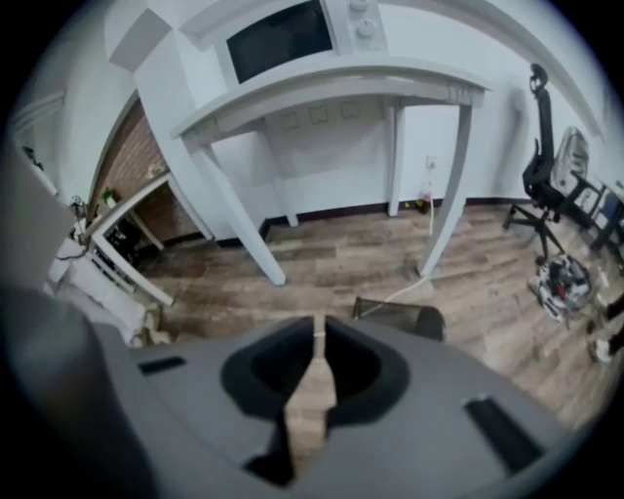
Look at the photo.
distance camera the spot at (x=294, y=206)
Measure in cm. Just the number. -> 103.7
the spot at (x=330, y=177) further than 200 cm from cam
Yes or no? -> No
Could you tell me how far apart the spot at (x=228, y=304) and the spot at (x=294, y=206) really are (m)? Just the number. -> 0.776
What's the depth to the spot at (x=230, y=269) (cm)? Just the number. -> 92.3
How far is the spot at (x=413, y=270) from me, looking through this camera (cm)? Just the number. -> 64.6
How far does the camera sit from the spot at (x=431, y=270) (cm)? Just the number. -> 57.1
